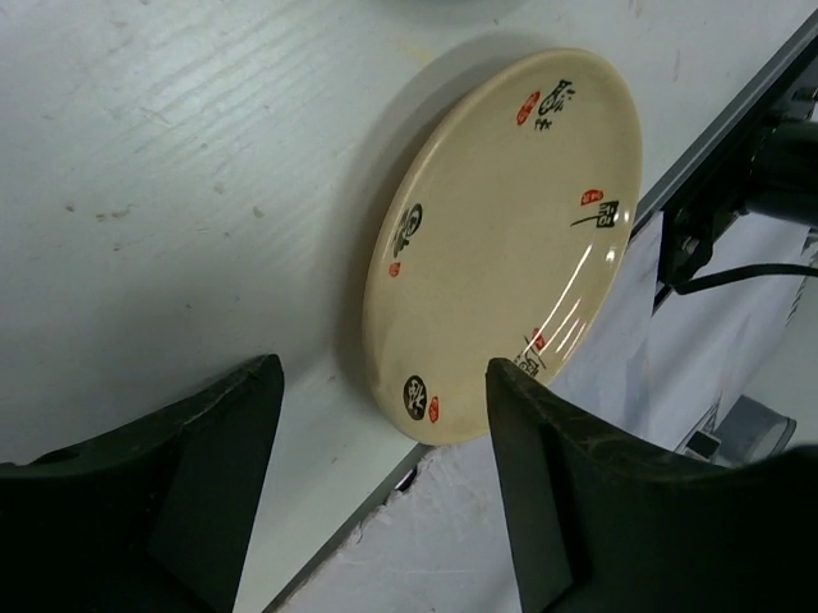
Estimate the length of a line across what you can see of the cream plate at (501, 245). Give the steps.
Real size ≈ 14.7 cm
Opposite edges: (406, 434), (596, 56)
Apparent size = √((596 - 406)² + (434 - 56)²) = 423 px
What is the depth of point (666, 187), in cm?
28.4
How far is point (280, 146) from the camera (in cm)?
12.4
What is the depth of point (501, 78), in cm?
14.4
